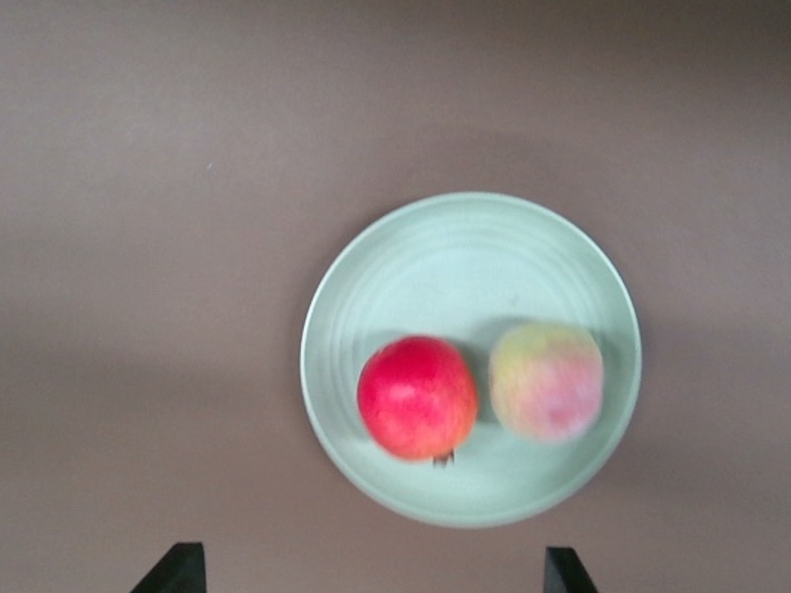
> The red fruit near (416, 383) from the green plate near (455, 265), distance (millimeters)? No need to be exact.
97
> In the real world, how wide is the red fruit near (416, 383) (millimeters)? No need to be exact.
73
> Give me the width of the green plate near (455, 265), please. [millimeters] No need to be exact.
226
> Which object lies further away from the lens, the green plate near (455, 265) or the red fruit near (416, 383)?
green plate
